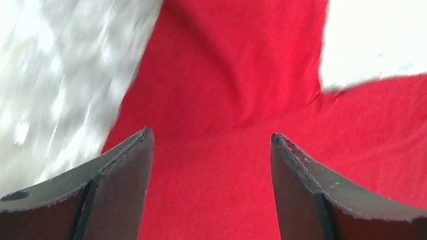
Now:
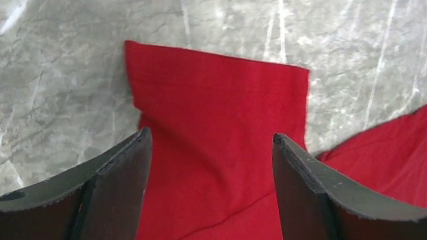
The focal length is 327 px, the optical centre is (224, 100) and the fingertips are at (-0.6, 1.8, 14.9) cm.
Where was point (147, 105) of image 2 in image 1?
out of view
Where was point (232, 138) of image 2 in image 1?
[248, 48]
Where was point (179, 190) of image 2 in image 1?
[193, 87]
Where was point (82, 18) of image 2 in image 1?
out of view
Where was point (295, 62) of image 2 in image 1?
out of view
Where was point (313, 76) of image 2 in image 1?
[332, 5]
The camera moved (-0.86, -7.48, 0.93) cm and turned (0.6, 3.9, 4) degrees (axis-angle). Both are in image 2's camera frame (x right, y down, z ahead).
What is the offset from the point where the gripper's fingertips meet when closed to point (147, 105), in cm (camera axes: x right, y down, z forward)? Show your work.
In image 1: out of view, so can't triangulate
Depth by eye ≈ 22.5 cm
Right of the camera = (x - centre x) × depth / focal length = (147 - 224) × 22.5 / 327 = -5.3 cm
Down from the camera = (y - centre y) × depth / focal length = (105 - 100) × 22.5 / 327 = 0.3 cm
Offset = (right, down, depth) - fingertips = (-5.3, 0.3, 22.5) - (-0.6, 1.8, 14.9) = (-4.7, -1.5, 7.6) cm
Would the fingertips close on that exact spot? no
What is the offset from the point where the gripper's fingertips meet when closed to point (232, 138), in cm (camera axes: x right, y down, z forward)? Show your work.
In image 1: (248, 48)
Lens distortion: small
Corrected for the turn = (248, 48) rotated by (-0.6, -3.9, -4) degrees = (222, 51)
Parallax in y = 51 - 138 = -87 px
Pixels from centre = 51 - 100 = -49 px
Depth = (focal length × move down - pixels from centre × move ahead) / parallax = (327 × (-7.48) - (-49) × 0.93) / (-87) = (-2445.96 - (-45.57)) / (-87) = -2400.39 / (-87) = 27.6 cm
Right of the camera = (x - centre x) × depth / focal length = (232 - 224) × 27.6 / 327 = 0.7 cm
Down from the camera = (y - centre y) × depth / focal length = (138 - 100) × 27.6 / 327 = 3.2 cm
Offset = (right, down, depth) - fingertips = (0.7, 3.2, 27.6) - (-0.6, 1.8, 14.9) = (1.3, 1.4, 12.7) cm
Would the fingertips close on that exact spot? no
